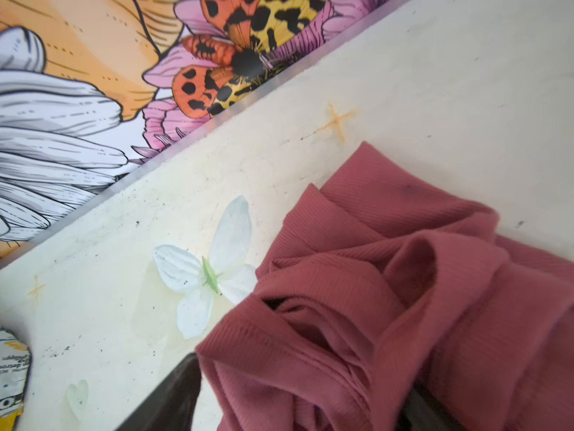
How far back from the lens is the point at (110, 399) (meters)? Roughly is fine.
0.21
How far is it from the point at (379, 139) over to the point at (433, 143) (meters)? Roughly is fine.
0.03
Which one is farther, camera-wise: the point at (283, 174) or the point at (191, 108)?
point at (191, 108)
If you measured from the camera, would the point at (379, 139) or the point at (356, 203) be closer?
point at (356, 203)
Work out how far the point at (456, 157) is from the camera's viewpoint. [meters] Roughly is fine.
0.14
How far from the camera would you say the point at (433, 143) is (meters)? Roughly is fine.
0.15
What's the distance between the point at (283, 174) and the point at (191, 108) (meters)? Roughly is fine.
0.12
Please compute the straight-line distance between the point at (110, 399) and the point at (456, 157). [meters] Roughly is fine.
0.33
